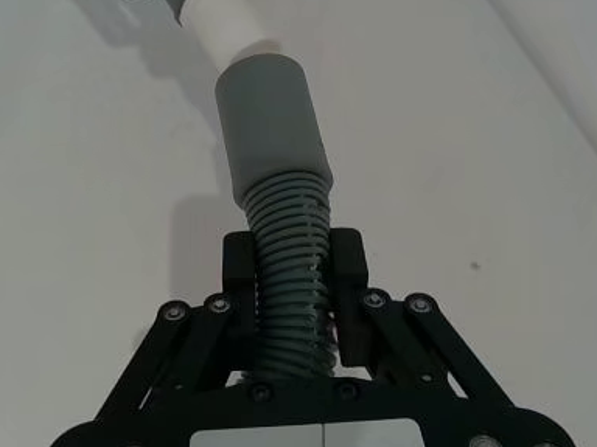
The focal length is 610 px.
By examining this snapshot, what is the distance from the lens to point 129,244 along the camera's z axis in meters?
0.28

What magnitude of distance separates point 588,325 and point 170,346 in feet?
0.86

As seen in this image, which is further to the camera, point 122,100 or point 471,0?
point 471,0

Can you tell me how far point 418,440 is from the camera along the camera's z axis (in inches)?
4.34

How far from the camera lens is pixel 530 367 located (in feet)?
1.02

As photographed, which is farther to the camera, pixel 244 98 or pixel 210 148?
pixel 210 148

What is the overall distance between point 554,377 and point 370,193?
129mm

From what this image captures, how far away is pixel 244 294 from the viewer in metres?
0.16

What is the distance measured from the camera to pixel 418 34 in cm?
40.2

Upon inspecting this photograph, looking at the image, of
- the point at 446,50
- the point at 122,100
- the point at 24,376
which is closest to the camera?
the point at 24,376

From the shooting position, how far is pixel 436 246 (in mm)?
327

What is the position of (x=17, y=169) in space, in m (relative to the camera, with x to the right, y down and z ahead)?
(-0.133, -0.025, 0.282)

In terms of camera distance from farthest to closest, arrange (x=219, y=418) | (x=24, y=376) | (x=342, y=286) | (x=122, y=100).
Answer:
(x=122, y=100) → (x=24, y=376) → (x=342, y=286) → (x=219, y=418)

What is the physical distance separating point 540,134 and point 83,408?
1.012 feet

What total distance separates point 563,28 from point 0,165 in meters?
0.39

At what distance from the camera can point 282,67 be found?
185mm

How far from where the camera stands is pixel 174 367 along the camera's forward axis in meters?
0.14

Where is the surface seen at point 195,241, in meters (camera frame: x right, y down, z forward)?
(-0.049, 0.008, 0.290)

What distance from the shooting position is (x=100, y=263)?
27.3 cm

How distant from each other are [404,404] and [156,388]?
0.173ft

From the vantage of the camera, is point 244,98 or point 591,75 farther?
point 591,75

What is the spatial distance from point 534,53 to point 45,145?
0.33m

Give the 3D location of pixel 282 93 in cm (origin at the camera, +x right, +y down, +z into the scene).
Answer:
(-0.5, -3.9, 18.1)
